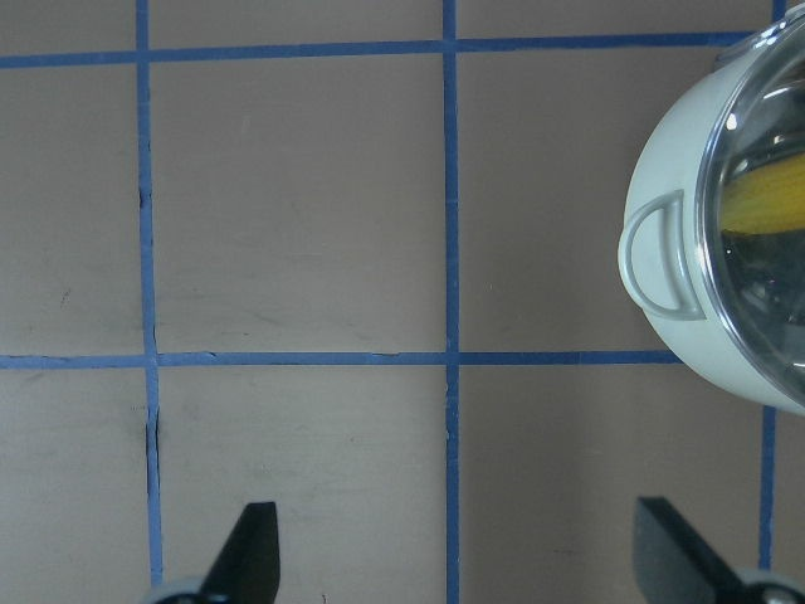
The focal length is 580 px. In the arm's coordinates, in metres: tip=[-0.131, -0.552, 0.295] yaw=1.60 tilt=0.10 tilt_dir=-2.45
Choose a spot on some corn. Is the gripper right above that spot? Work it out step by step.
Corn: at (764, 200)
Spot straight below the gripper: (445, 366)
Gap right in the image ≈ 0.192 m
Gap up in the image ≈ 0.112 m
Image right, in the arm's axes = (cos(yaw), sin(yaw)) = (cos(1.60), sin(1.60)) = (-0.029, 1.000)
Image up, in the arm's axes = (-sin(yaw), cos(yaw)) = (-1.000, -0.029)
Move = gap right × image right + gap up × image up = 0.192 × (-0.029, 1.000) + 0.112 × (-1.000, -0.029) = (-0.118, 0.189) m
Goal = tip + move = (-0.131, -0.552) + (-0.118, 0.189) = (-0.249, -0.363) m
Length of the move = √((-0.118)² + 0.189²) = 0.223 m
Lined up (within 0.02 m)? 0.223 ≥ 0.02, so no
